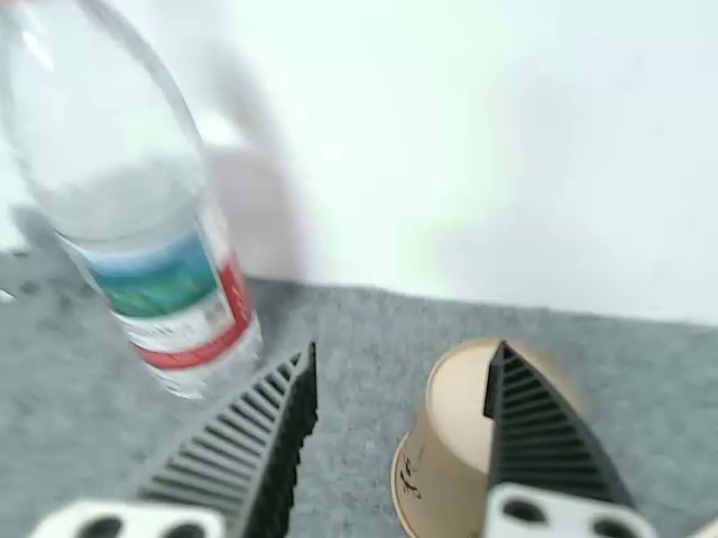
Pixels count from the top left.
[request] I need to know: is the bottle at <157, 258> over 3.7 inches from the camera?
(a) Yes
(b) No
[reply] (a)
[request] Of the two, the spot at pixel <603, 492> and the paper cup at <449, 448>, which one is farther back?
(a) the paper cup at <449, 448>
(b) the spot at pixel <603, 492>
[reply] (a)
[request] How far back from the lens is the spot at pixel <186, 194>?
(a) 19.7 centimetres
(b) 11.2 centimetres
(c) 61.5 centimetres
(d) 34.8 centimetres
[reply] (a)
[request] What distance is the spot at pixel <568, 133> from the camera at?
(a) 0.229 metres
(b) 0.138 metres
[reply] (a)
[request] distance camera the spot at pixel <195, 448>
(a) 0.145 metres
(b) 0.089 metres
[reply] (b)
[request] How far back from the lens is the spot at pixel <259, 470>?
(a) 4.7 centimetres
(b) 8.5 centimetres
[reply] (b)
